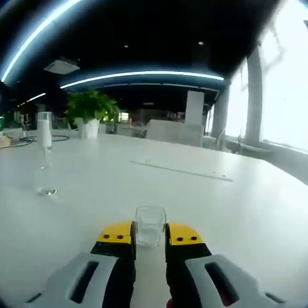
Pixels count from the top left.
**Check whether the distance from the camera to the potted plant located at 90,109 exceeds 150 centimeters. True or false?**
false

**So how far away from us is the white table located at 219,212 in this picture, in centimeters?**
17.6 centimeters

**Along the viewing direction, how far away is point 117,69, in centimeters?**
340.8 centimeters

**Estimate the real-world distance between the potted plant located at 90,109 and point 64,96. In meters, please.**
5.046 meters

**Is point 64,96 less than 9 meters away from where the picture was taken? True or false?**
true

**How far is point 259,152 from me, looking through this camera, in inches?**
47.0 inches

